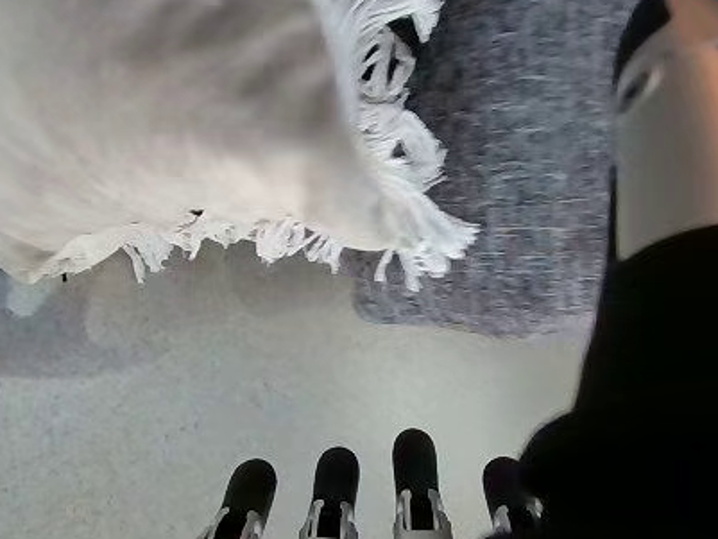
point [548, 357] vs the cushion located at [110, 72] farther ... Point [548, 357].
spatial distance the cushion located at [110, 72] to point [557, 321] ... 22cm.
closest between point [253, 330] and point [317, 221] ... Point [317, 221].
